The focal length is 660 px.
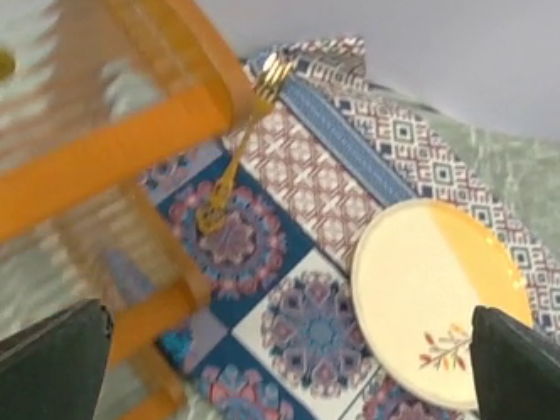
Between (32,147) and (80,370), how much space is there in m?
0.118

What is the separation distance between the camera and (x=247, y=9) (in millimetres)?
620

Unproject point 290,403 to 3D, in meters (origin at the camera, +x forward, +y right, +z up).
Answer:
(0.527, 0.009, -0.157)

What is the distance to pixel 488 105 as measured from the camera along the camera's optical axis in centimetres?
75.0

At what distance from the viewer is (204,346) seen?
516 millimetres

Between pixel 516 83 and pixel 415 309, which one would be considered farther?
pixel 516 83

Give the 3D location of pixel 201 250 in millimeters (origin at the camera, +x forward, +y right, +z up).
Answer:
(555, -65, -34)

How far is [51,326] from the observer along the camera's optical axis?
12.3 centimetres

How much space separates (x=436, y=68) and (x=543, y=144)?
201 millimetres

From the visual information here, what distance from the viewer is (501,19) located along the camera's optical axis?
631 millimetres

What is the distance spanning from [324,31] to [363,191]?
0.162 meters

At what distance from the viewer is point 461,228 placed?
0.669 meters

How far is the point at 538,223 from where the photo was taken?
2.418 ft

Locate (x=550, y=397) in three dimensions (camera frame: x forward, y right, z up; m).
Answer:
(0.097, 0.041, -0.028)

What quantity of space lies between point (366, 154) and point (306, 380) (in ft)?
0.808

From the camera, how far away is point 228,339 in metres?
0.531

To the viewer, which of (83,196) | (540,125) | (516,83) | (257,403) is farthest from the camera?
(540,125)

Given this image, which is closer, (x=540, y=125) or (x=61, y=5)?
(x=61, y=5)

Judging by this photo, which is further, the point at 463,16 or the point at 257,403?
the point at 463,16

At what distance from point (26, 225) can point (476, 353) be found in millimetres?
142

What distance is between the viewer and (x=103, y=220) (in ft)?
1.242

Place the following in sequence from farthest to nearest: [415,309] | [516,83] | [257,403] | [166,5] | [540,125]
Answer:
[540,125] > [516,83] > [415,309] > [257,403] > [166,5]

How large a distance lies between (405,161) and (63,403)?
1.967 ft
